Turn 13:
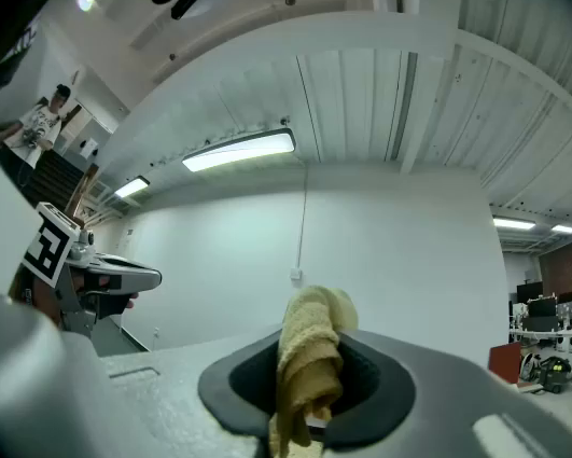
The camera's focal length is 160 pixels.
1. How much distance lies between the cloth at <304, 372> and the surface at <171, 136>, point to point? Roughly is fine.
Looks like 2.3 metres.
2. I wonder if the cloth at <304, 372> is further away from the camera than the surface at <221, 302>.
Nope.
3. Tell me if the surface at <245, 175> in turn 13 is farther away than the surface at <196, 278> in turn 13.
Yep.
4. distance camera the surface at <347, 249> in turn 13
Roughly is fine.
Close to 1.2 metres.
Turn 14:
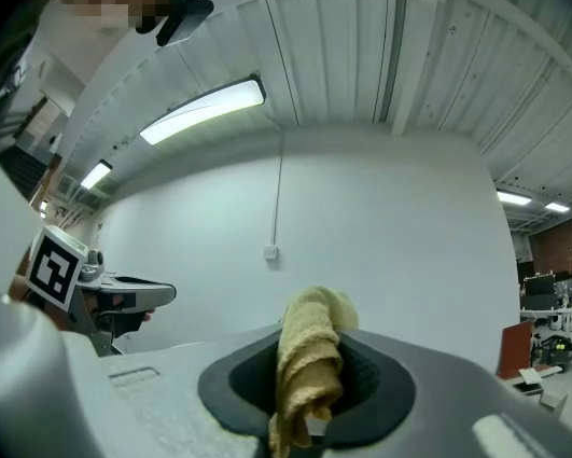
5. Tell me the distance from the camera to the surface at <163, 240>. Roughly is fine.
Roughly 1.4 metres.
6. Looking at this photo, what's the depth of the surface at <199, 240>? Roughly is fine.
Around 1.2 metres.
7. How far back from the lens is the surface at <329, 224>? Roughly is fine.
I'd estimate 1.0 metres.
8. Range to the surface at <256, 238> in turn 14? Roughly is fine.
That's 1.1 metres.
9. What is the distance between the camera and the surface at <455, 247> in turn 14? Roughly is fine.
It's roughly 0.7 metres from the lens.
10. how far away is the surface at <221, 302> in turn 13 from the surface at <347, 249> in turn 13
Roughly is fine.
~1.2 metres
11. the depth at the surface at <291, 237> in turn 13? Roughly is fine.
About 1.4 metres from the camera.
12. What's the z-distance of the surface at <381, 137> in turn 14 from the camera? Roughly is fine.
Somewhere near 1.1 metres.
